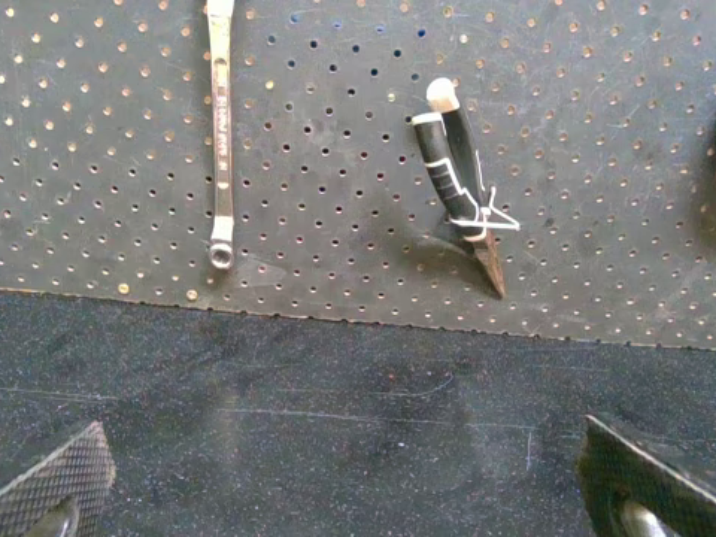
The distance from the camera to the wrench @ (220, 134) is 12.0 in.
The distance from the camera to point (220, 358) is 12.8 in.
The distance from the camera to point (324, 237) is 13.7 in.
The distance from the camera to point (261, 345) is 13.5 in.
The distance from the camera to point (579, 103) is 12.5 in.
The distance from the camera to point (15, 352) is 11.9 in.
